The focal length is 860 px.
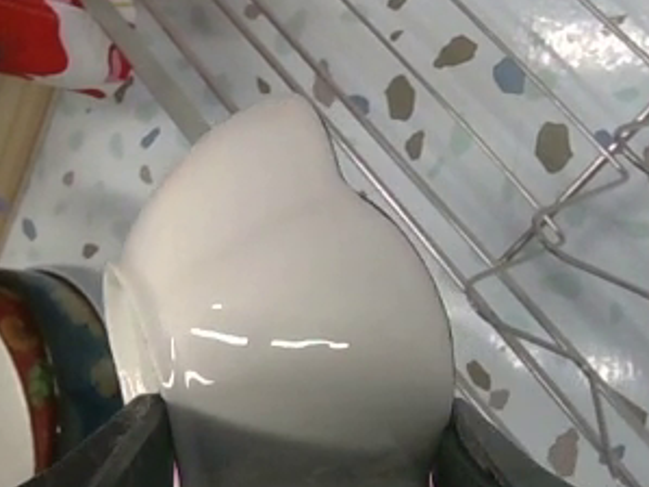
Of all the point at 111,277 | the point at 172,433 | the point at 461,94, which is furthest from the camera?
the point at 461,94

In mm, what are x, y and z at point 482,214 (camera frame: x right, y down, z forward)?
(64, -11, 348)

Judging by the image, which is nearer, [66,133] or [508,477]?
[508,477]

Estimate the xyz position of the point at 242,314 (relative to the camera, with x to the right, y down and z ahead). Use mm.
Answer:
(-13, 11, 133)

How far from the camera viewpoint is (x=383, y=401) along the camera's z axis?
129 millimetres

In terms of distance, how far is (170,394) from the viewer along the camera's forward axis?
0.14 metres

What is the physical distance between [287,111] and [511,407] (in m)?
0.23

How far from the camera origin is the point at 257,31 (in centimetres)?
41.1

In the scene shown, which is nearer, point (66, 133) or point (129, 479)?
point (129, 479)

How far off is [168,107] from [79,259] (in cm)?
23.4

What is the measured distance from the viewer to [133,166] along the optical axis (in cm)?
47.0

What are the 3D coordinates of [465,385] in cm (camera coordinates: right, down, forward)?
(5.9, 6.0, 35.9)

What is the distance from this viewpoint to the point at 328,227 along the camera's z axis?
13.3 centimetres

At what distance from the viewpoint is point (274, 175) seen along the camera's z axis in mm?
142

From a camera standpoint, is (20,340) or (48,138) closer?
(20,340)

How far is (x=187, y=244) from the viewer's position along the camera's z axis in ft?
0.47

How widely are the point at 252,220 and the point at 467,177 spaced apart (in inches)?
8.85

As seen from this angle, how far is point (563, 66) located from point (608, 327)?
0.10 meters

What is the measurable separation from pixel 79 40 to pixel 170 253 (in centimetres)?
19.8

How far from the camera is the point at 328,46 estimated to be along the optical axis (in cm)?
38.7

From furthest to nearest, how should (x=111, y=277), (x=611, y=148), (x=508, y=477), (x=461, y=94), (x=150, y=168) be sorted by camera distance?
1. (x=150, y=168)
2. (x=461, y=94)
3. (x=611, y=148)
4. (x=111, y=277)
5. (x=508, y=477)

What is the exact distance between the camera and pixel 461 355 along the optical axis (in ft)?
1.18

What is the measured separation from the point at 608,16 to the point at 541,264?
0.307 feet
